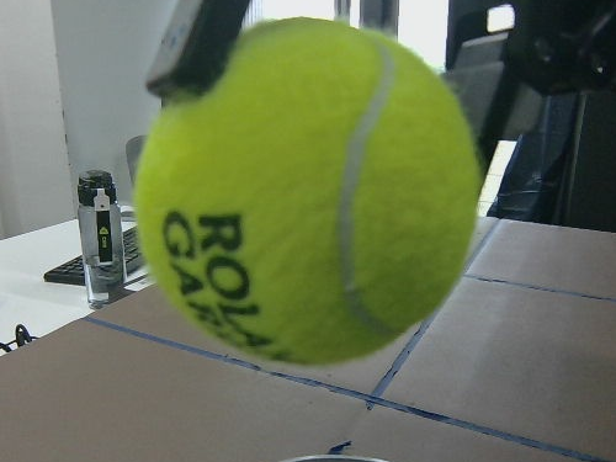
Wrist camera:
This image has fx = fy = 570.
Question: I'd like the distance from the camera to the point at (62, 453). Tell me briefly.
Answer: Looks like 18.9 inches.

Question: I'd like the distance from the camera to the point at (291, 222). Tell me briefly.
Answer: Looks like 4.8 inches.

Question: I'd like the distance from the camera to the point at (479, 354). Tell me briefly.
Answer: Looks like 25.9 inches.

